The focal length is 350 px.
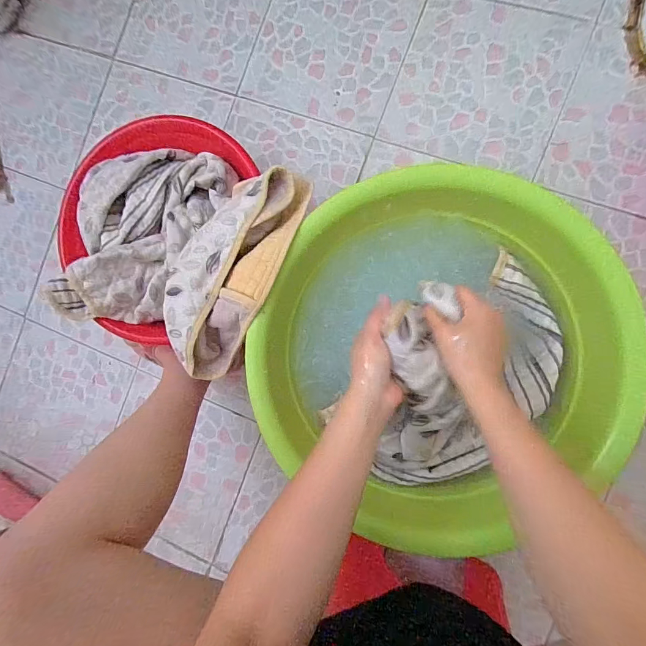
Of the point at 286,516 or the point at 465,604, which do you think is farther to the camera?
the point at 465,604

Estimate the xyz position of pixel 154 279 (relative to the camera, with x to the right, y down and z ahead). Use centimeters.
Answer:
(-27.4, -7.1, 56.6)

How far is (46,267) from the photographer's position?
75.2 centimetres

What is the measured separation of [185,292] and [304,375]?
218mm

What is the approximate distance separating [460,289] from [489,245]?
14.5 cm

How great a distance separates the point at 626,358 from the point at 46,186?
3.571ft

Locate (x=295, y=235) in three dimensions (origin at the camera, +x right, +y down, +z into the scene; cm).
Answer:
(-3.7, -11.9, 47.3)

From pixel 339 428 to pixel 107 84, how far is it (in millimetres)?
863

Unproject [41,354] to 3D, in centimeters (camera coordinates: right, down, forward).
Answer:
(-61.6, 6.9, 76.1)

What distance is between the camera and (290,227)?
1.572 feet

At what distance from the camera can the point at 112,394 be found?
0.720 metres

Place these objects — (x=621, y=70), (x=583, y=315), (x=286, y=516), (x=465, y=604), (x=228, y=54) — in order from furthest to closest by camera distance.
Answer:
1. (x=228, y=54)
2. (x=621, y=70)
3. (x=583, y=315)
4. (x=465, y=604)
5. (x=286, y=516)

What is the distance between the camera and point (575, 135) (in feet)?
1.976

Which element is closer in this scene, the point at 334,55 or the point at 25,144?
the point at 334,55

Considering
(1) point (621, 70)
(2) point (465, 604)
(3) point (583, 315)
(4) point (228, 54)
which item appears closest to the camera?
(2) point (465, 604)

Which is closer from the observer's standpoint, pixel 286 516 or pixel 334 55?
pixel 286 516

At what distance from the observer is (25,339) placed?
759 millimetres

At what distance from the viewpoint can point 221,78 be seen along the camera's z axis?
0.697 meters

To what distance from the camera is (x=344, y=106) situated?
0.667 metres

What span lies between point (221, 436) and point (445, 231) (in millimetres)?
555

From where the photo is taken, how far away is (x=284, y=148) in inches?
26.92

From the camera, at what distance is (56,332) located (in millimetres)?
746

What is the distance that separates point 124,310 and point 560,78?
848 millimetres
